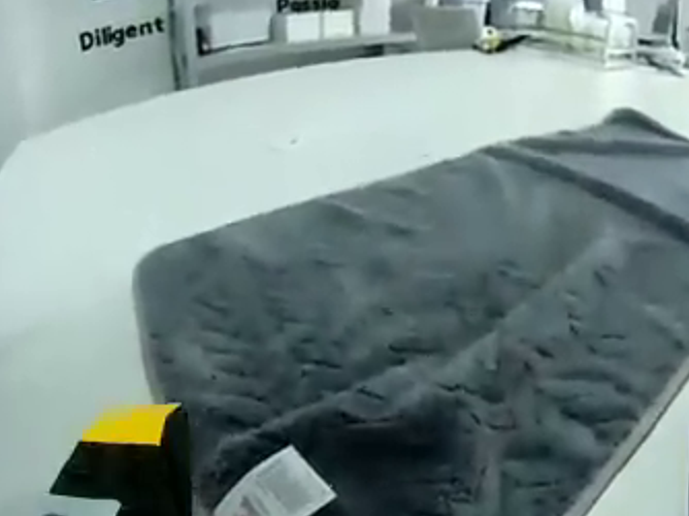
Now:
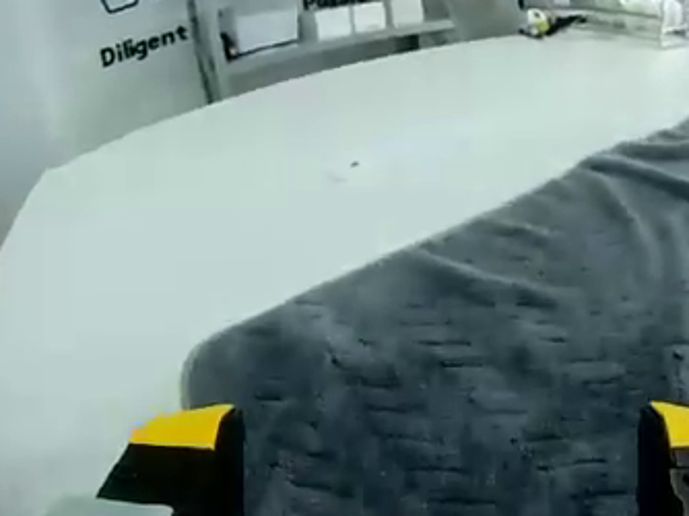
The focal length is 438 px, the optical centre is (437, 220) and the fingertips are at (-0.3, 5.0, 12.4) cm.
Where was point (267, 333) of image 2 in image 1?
[203, 241]
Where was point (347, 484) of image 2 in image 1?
[235, 329]
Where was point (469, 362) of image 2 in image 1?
[341, 264]
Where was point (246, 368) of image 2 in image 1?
[183, 260]
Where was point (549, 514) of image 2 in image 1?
[369, 357]
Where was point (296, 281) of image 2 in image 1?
[230, 213]
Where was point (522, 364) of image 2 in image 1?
[380, 268]
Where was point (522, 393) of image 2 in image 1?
[375, 285]
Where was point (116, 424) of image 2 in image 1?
[78, 301]
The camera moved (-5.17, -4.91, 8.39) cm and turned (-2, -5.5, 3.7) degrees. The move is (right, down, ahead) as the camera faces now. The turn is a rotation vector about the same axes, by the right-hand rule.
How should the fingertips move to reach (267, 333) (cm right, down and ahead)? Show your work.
In image 1: (203, 241)
Lens distortion: large, but it has little effect on this depth
Corrected for the turn = (203, 241) rotated by (2, 5.5, -3.7) degrees = (256, 238)
Disparity in y = 238 - 333 = -95 px
Pixels from centre = 238 - 220 = 18 px
Depth = (focal length * move down - pixels from centre * move ahead) / disparity = (438 * (-4.91) - 18 * 8.39) / (-95) = (-2150.58 - 151.02) / (-95) = -2301.6 / (-95) = 24.2 cm
Right of the camera ≈ -10.2 cm
Down from the camera ≈ 6.7 cm
From the fingertips = (right, down, depth) - fingertips = (-10.2, 6.7, 24.2) - (-0.3, 5.0, 12.4) = (-9.9, 1.7, 11.8) cm
If I closed now, would that point be between the fingertips? no
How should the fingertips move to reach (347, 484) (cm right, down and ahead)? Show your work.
In image 1: (235, 329)
Lens distortion: too large to triangulate
Depth by eye ≈ 15.6 cm
Right of the camera ≈ -3.7 cm
Down from the camera ≈ 11.0 cm
From the fingertips = (right, down, depth) - fingertips = (-3.7, 11.0, 15.6) - (-0.3, 5.0, 12.4) = (-3.4, 6.0, 3.2) cm
If I closed now, would that point be between the fingertips? no
